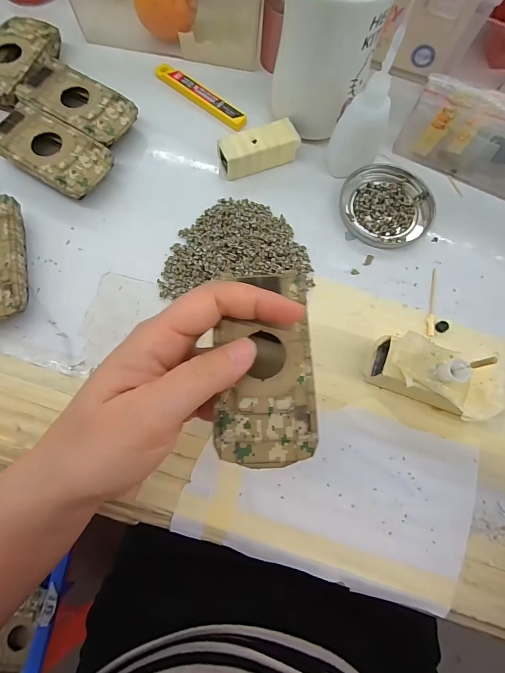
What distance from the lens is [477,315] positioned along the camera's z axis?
0.284 metres

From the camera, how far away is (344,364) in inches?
10.57

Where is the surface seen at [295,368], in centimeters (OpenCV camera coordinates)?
(2.1, 1.6, 17.6)

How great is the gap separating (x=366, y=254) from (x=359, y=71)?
138 millimetres

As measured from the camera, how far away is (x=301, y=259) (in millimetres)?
285

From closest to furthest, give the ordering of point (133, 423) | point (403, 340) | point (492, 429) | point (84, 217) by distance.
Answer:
point (133, 423), point (403, 340), point (492, 429), point (84, 217)

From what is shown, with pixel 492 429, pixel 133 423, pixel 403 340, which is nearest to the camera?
pixel 133 423

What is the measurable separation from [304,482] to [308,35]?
1.043 ft

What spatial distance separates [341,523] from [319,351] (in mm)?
117

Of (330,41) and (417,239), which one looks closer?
(330,41)

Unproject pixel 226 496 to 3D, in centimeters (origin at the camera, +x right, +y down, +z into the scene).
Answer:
(-1.7, 10.6, 23.9)

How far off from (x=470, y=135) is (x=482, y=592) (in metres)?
0.330

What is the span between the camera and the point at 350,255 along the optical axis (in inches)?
11.49

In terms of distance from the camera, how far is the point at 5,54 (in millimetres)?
308

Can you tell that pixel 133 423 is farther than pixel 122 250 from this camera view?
No

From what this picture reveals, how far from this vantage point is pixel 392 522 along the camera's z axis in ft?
0.788

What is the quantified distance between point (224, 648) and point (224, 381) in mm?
265

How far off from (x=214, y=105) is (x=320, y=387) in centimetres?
26.7

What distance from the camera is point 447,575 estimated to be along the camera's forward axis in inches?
9.22

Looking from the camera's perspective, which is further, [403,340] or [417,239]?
[417,239]

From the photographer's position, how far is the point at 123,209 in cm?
29.3

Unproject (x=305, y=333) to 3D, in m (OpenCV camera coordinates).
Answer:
(0.027, -0.002, 0.182)

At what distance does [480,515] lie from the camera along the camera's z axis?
24.5cm
